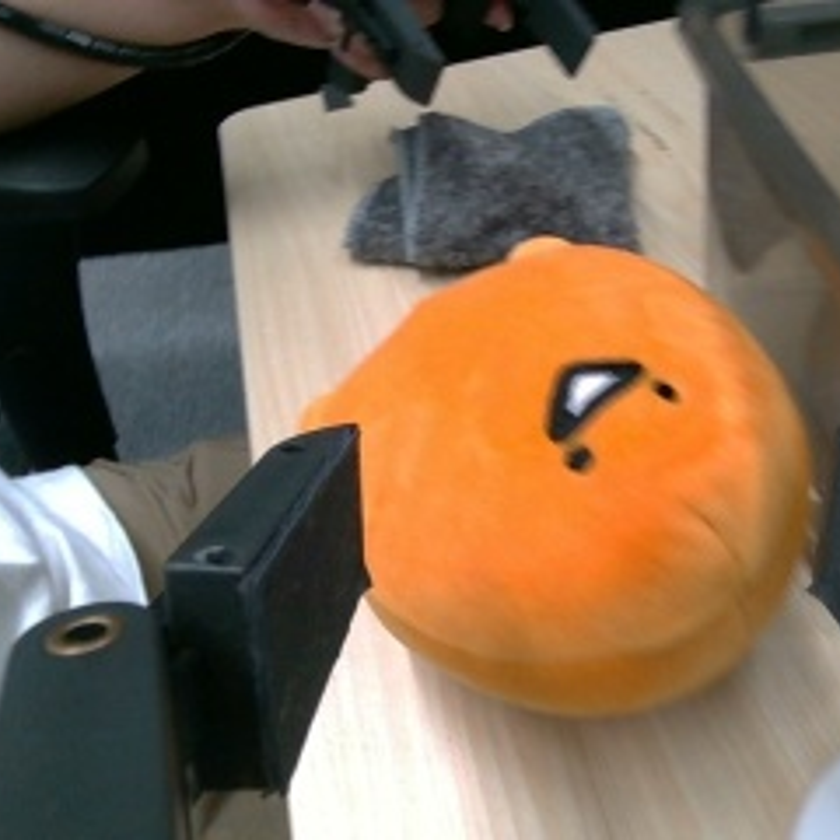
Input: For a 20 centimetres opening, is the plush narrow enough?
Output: yes
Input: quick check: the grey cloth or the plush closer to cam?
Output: the plush
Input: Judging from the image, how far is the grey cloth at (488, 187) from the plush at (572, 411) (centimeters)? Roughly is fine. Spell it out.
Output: twenty-three centimetres
